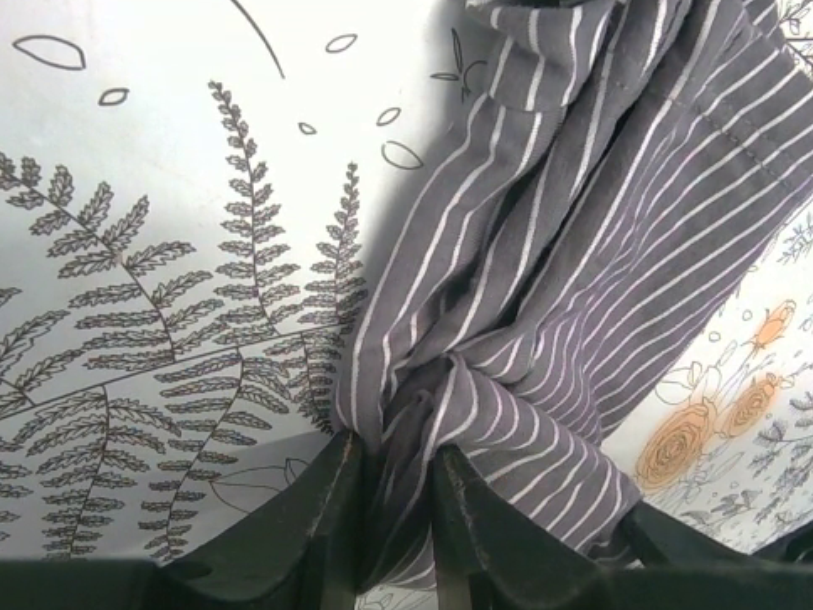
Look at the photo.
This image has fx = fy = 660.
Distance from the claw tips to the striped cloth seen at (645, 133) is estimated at 8 centimetres.
